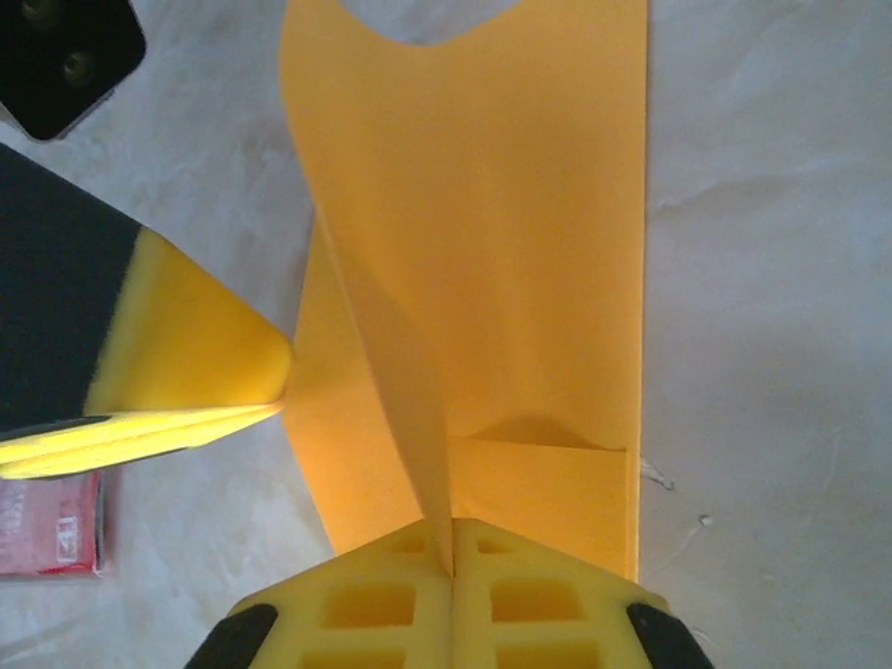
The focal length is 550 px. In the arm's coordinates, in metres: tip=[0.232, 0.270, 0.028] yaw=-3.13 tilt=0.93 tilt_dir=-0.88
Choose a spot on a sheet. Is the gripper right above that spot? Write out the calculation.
Sheet: at (530, 279)
Going straight down, the gripper lands at: (512, 536)
Error right in the picture ≈ 0.009 m
Error up in the picture ≈ 0.051 m
Picture right, in the arm's axes = (cos(yaw), sin(yaw)) = (cos(-3.13), sin(-3.13)) = (-1.000, -0.012)
Picture up, in the arm's axes = (-sin(yaw), cos(yaw)) = (0.012, -1.000)
Move = error right × picture right + error up × picture up = 0.009 × (-1.000, -0.012) + 0.051 × (0.012, -1.000) = (-0.008, -0.051) m
New position = tip + move = (0.232, 0.270) + (-0.008, -0.051) = (0.224, 0.219) m
Distance to move = √((-0.008)² + (-0.051)²) = 0.052 m
Lined up (within 0.02 m)? 0.052 ≥ 0.02, so no
